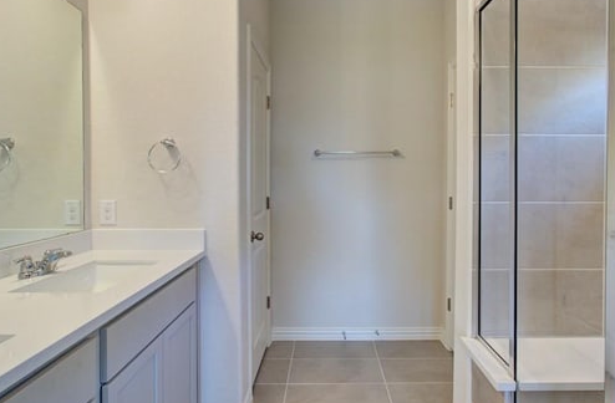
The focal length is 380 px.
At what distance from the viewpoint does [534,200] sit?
1748 mm

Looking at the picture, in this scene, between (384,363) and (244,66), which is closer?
(244,66)

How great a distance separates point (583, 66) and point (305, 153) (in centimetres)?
181

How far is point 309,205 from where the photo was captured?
9.67ft

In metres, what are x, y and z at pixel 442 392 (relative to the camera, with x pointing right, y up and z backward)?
(0.80, -1.12, -2.27)

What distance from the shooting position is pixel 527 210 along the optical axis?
1.73 m

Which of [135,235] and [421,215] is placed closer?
[135,235]

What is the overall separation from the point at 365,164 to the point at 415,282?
3.26ft

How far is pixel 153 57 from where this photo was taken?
1.85m

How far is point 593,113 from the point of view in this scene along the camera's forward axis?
1.67 metres

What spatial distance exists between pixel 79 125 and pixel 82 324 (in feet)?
3.91

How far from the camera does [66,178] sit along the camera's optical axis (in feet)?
5.78

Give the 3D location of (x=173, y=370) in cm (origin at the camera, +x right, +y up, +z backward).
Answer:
(-54, -68, -161)

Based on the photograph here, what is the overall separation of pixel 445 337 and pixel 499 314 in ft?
4.10

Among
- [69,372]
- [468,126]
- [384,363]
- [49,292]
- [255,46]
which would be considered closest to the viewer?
[69,372]

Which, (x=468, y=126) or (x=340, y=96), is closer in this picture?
(x=468, y=126)

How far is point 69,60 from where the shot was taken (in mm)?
1750

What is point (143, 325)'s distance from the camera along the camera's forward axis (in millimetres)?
1346

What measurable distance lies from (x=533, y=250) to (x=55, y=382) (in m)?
1.86

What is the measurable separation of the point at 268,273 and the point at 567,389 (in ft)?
6.22

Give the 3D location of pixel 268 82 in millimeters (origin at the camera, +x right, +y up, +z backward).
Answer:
(-273, 849, -2687)

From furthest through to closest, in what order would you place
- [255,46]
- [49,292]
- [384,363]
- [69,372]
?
[384,363]
[255,46]
[49,292]
[69,372]

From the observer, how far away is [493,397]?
5.09 feet
